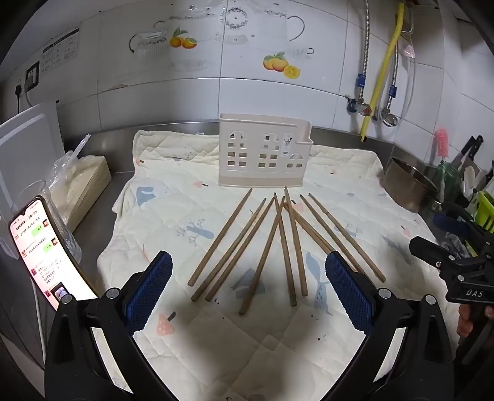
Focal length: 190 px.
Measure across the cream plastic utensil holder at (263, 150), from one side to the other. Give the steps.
True span: about 15.6 cm
Edge pixels: (264, 187), (267, 115)
Span in pixels = sqrt((267 - 264)^2 + (187 - 115)^2) = 72 px
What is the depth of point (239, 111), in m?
0.439
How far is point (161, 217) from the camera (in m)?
0.301
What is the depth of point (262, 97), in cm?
42.5
